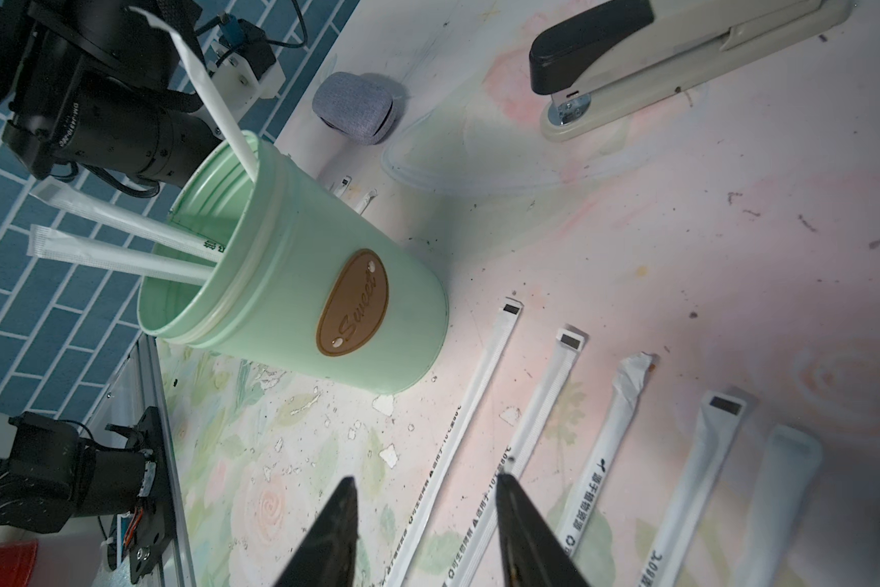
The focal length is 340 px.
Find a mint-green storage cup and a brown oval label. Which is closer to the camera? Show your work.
Mint-green storage cup: pixel (292, 235), depth: about 15.3 cm
Brown oval label: pixel (353, 316), depth: about 18.6 cm
Comparison: 15.3 < 18.6
Closer: mint-green storage cup
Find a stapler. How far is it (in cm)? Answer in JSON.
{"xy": [655, 42], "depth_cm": 19.4}
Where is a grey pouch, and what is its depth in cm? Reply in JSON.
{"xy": [353, 104], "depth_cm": 39.0}
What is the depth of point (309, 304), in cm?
16.7
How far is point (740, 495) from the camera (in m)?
0.143
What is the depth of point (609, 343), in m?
0.190
